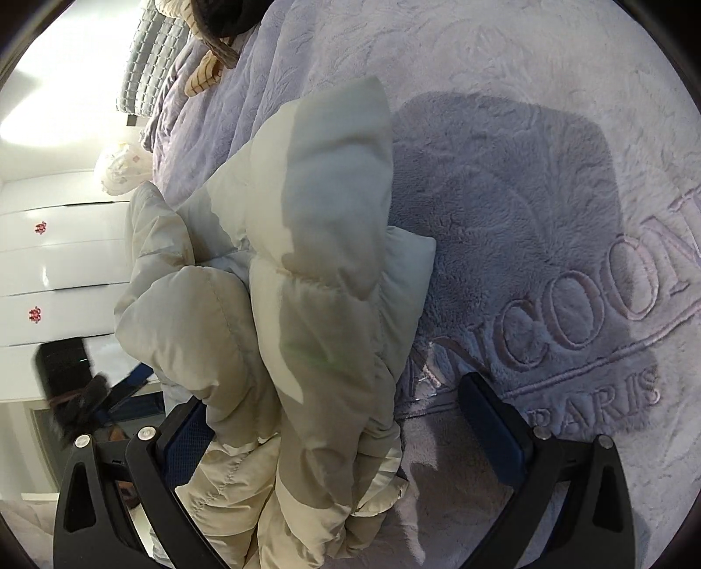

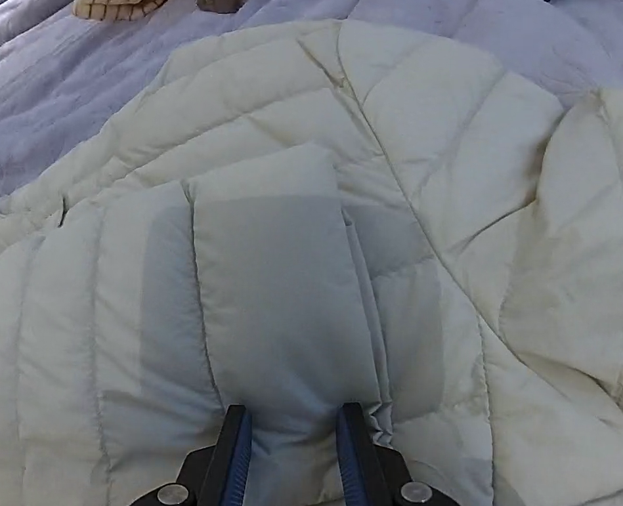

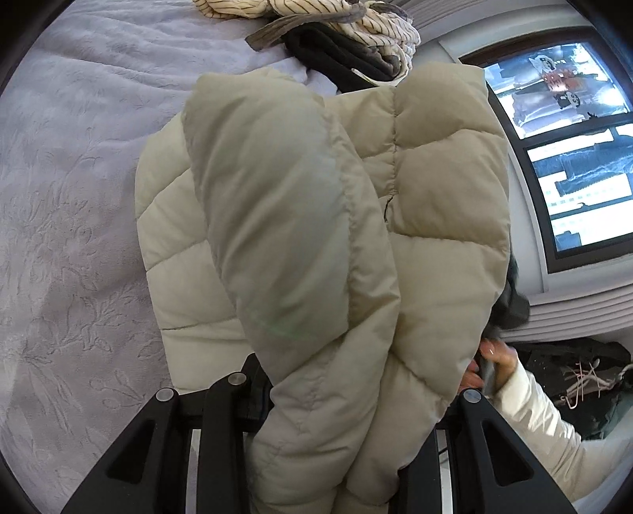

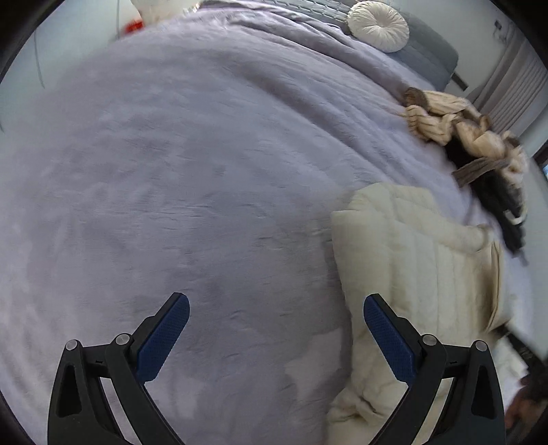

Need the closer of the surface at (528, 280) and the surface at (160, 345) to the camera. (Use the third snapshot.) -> The surface at (160, 345)
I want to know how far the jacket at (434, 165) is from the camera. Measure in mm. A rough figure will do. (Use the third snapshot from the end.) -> 134 millimetres
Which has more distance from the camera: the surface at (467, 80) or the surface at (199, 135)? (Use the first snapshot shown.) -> The surface at (199, 135)
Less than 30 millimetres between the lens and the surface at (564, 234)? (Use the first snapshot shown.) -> No
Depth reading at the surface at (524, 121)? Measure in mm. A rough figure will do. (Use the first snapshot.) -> 64 millimetres
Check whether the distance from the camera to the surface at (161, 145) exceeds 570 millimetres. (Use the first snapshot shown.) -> Yes
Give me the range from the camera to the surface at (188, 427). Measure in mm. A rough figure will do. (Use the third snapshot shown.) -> 62 millimetres
